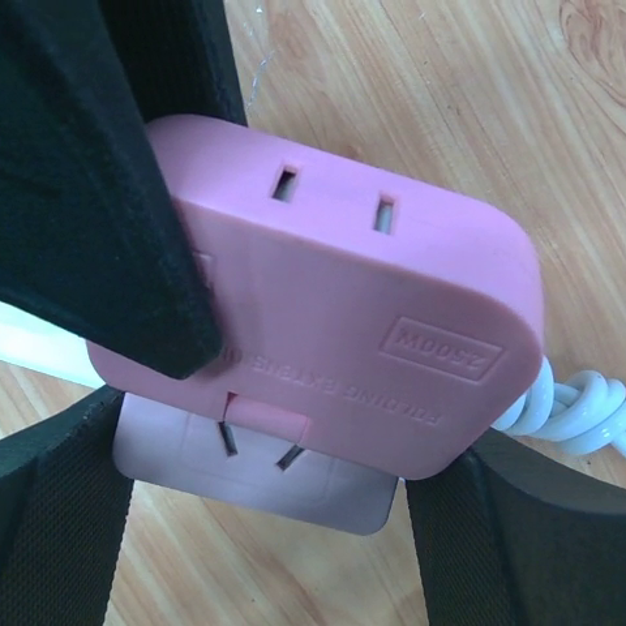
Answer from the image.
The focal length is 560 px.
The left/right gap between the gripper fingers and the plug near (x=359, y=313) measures 1.4 cm to the right.
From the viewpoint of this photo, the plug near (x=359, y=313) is 7.0 cm away.
